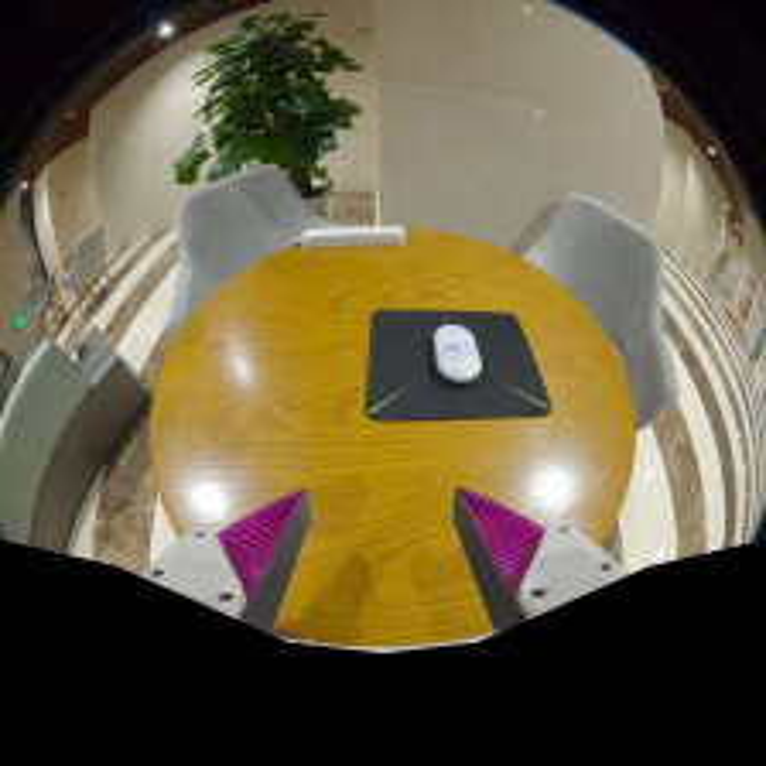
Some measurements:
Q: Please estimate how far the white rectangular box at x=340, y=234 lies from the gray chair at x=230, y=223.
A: ~0.695 metres
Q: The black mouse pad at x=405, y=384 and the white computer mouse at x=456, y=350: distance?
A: ~0.082 metres
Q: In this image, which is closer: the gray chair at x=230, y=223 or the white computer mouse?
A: the white computer mouse
